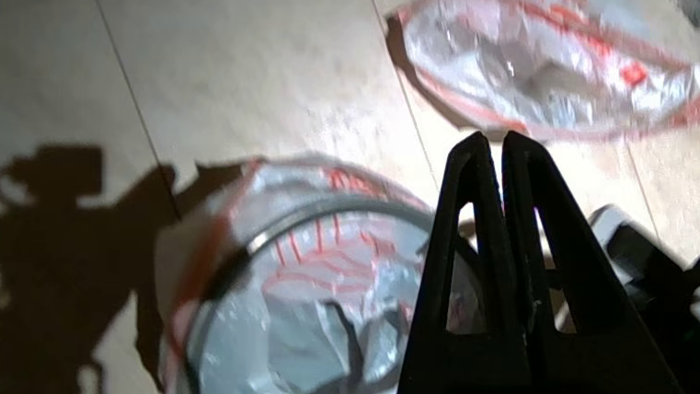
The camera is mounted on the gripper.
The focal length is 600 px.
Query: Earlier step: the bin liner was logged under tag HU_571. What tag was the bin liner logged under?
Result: HU_571
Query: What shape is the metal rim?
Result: Round
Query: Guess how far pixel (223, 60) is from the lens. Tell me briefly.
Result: I'd estimate 746 mm.
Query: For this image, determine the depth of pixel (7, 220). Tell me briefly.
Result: 707 mm from the camera.
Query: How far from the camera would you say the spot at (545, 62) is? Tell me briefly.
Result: Its depth is about 665 mm.
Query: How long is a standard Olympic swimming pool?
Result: 50 metres
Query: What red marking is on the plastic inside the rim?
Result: Lines
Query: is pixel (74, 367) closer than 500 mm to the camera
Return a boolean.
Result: false
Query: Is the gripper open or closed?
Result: The gripper looks closed or nearly closed.
